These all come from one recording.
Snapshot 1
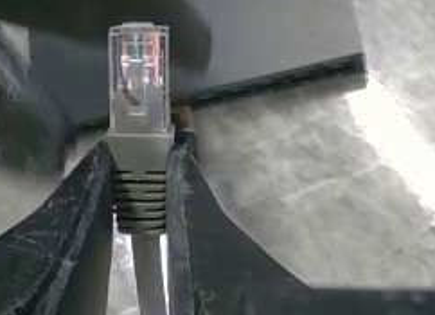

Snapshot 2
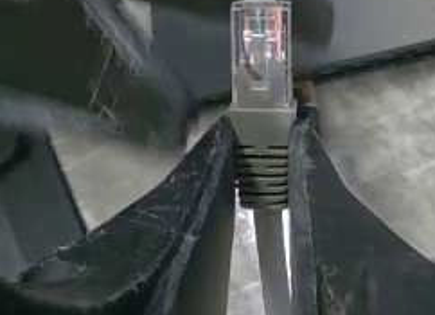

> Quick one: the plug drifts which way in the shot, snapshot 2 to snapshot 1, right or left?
left
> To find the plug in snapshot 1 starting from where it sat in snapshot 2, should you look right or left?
left
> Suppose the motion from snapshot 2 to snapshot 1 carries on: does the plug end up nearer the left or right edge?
left
